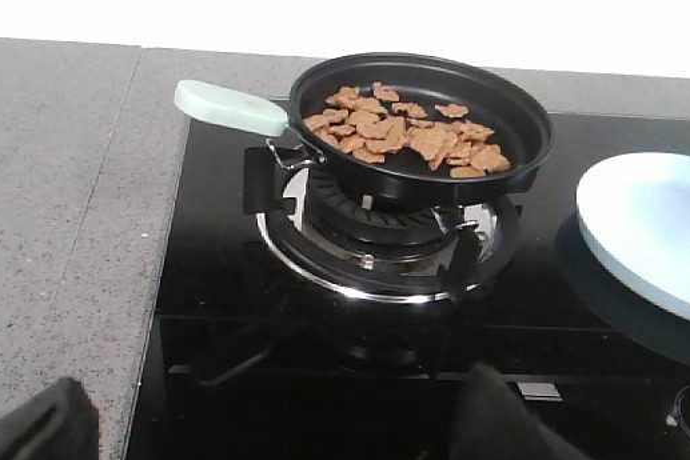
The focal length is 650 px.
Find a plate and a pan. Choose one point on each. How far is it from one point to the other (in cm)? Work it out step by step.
Plate: at (647, 204), depth ≈ 49.6 cm
Pan: at (422, 80), depth ≈ 47.7 cm
Difference across the image ≈ 19.4 cm
Depth difference = 49.6 - 47.7 = 1.9 cm
Distance = √(difference across the image² + depth difference²) = √(19.4² + 1.9²) = 19.5 cm
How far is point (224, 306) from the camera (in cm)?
39.9
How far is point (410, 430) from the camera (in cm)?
34.1
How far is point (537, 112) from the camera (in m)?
0.427
